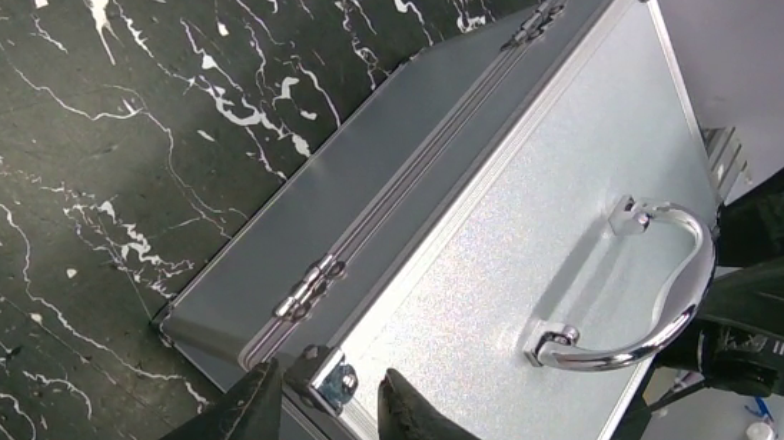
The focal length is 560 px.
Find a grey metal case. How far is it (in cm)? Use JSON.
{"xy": [447, 247], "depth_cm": 19.6}
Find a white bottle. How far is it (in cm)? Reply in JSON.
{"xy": [761, 433], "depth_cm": 79.1}
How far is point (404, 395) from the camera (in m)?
0.12
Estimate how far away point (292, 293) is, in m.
0.21
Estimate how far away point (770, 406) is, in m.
0.84
